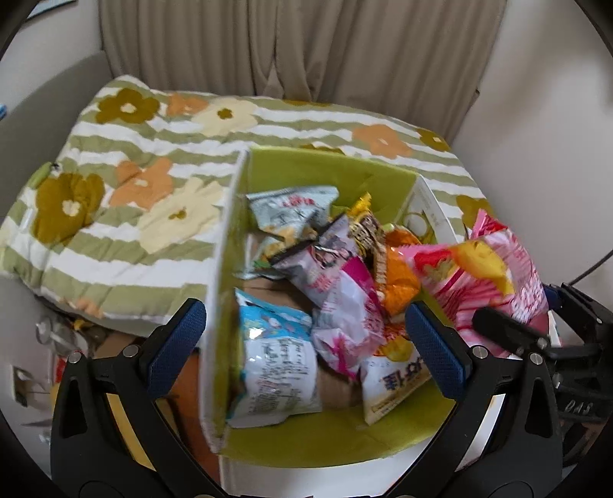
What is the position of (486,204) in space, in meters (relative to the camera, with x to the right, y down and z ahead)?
(0.772, -0.124, 0.795)

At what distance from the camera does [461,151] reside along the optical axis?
1131 mm

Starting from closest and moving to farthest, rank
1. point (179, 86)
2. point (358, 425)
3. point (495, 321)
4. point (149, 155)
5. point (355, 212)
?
point (495, 321), point (358, 425), point (355, 212), point (149, 155), point (179, 86)

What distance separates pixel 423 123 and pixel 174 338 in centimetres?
156.1

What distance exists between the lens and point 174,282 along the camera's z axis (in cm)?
42.7

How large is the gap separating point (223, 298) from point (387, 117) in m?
1.222

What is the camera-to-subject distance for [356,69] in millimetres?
969

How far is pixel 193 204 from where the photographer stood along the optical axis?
22.46 inches

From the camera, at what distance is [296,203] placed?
27.5 cm

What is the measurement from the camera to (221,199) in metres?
0.589

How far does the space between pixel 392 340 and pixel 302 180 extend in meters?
0.216

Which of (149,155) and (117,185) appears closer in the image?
(117,185)

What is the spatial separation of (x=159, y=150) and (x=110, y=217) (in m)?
0.307

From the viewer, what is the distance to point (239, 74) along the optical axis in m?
0.984

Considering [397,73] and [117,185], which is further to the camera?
[397,73]

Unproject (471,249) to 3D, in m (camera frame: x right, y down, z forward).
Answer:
(0.097, 0.009, 0.115)

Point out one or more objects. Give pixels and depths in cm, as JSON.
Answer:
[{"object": "green box", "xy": [330, 169], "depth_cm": 29.3}]

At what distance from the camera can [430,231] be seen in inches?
10.97
